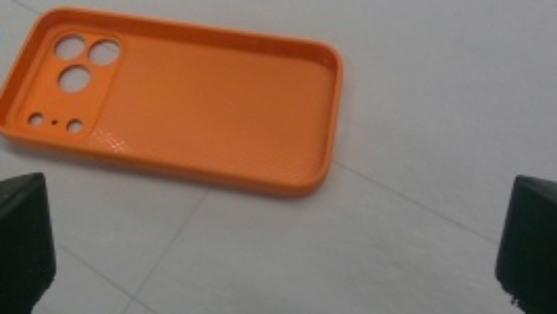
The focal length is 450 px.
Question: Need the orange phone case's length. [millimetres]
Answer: 158 mm.

